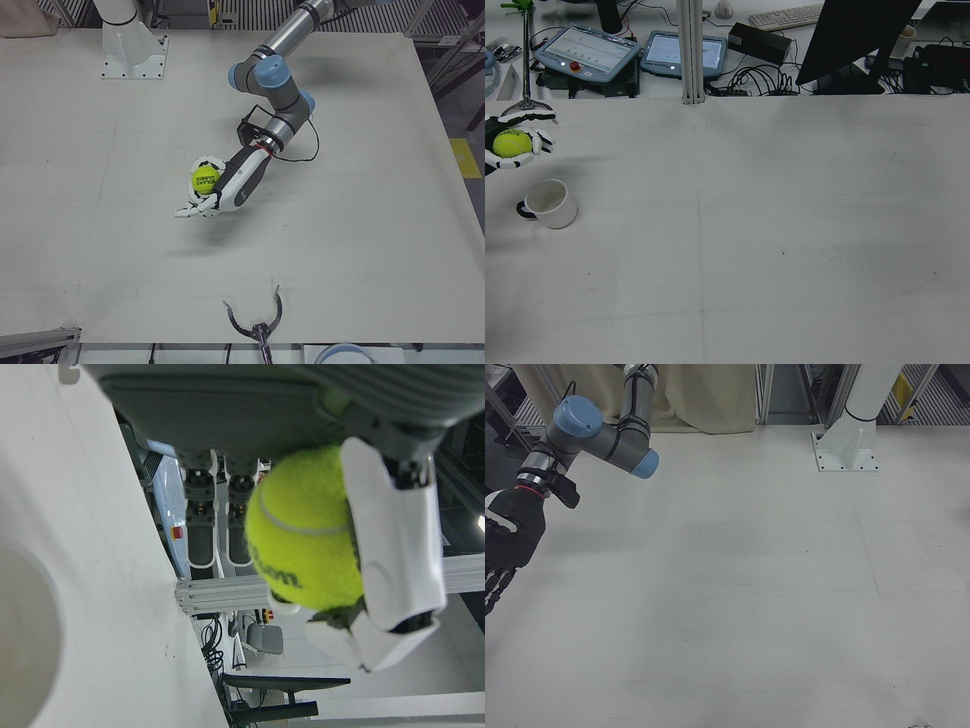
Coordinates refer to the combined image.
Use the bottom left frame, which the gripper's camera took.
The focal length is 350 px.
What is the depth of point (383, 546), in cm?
7.7
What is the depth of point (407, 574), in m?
0.07
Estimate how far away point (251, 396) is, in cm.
8.0
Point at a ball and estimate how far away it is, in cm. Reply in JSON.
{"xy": [307, 527], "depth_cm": 9.9}
